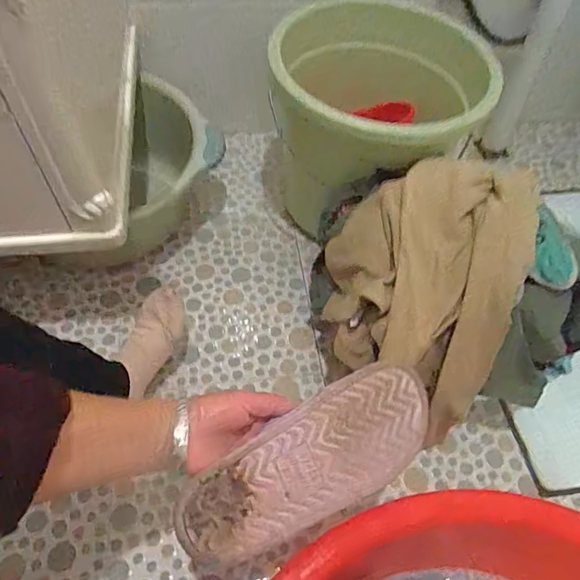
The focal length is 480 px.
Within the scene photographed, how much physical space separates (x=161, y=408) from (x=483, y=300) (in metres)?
0.346

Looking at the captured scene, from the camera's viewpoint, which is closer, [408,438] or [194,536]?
[194,536]

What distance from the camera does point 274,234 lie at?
84.4 centimetres

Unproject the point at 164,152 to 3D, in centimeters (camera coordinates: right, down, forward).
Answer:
(-22.8, -25.0, 87.4)

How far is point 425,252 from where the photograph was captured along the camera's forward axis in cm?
52.0

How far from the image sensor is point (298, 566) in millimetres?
427

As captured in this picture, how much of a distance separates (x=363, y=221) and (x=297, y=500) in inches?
13.22

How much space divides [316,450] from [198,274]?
0.457 m

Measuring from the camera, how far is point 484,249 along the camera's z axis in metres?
0.515

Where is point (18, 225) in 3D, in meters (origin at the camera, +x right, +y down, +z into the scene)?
(-0.312, -0.075, 0.552)

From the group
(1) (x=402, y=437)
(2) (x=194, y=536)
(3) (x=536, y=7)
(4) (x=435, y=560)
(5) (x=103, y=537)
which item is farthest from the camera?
(3) (x=536, y=7)

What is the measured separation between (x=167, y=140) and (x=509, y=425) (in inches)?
28.67

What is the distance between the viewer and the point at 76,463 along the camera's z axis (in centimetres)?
33.4

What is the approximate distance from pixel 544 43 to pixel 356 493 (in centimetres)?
85.5

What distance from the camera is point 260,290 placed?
2.583ft

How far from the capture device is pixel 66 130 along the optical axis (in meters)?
0.601

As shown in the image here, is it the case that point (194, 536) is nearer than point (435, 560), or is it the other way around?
point (194, 536)

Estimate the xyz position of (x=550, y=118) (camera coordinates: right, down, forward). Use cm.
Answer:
(57.3, -37.6, 105.5)

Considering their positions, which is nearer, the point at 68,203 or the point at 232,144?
the point at 68,203

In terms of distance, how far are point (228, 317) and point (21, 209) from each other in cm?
32.9

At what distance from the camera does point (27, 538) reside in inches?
22.29

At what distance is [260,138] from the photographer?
0.960 m

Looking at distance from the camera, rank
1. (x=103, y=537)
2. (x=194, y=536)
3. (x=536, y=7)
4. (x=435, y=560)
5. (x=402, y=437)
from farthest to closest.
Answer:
(x=536, y=7) > (x=103, y=537) > (x=435, y=560) > (x=402, y=437) > (x=194, y=536)
